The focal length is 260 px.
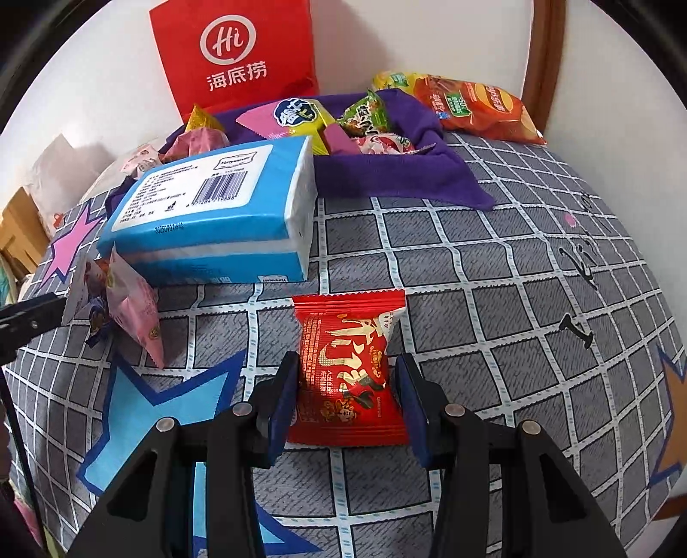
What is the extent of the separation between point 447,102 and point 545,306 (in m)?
0.281

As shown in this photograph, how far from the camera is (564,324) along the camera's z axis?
0.130 metres

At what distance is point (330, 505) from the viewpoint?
8.7 cm

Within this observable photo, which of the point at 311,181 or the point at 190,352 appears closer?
the point at 190,352

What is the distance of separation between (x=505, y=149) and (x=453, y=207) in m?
0.181

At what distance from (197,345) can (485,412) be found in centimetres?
16.1

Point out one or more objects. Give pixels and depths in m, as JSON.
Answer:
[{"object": "red snack packet", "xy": [350, 365], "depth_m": 0.104}, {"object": "grey checked blanket", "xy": [494, 301], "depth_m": 0.145}]

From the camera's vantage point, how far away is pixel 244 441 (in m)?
0.063

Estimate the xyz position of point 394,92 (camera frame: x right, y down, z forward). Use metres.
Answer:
(0.061, -0.268, 0.278)

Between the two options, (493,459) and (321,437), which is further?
(321,437)

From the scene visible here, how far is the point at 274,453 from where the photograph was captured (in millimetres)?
65

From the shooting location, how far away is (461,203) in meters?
0.194

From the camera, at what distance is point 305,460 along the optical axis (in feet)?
0.324

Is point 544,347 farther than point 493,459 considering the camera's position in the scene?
Yes

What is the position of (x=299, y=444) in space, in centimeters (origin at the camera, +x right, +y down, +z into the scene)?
(-2.1, 6.5, 9.9)

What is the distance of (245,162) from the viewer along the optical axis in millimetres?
137

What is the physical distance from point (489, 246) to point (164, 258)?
21.7 centimetres

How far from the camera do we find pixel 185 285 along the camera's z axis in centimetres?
15.9
